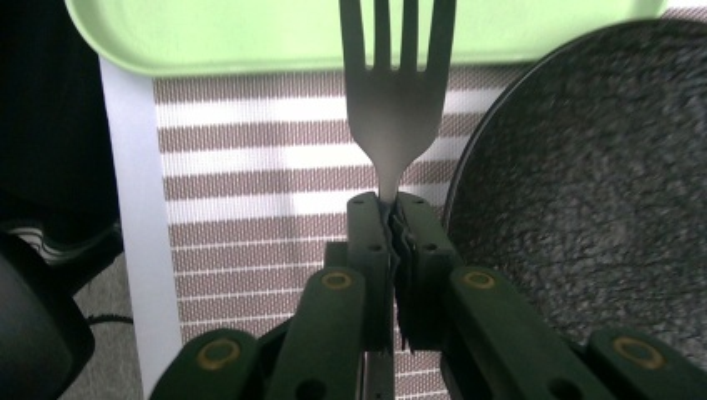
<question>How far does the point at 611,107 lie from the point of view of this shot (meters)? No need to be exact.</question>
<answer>0.17 meters</answer>
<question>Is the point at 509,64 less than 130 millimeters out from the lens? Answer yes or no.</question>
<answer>No</answer>
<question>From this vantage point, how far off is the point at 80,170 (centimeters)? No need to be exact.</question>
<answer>22 centimeters</answer>
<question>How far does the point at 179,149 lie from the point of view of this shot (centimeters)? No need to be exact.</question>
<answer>17 centimeters</answer>
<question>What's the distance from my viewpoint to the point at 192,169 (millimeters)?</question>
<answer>172 millimeters</answer>
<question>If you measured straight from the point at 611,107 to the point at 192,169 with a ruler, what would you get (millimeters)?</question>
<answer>202 millimeters</answer>
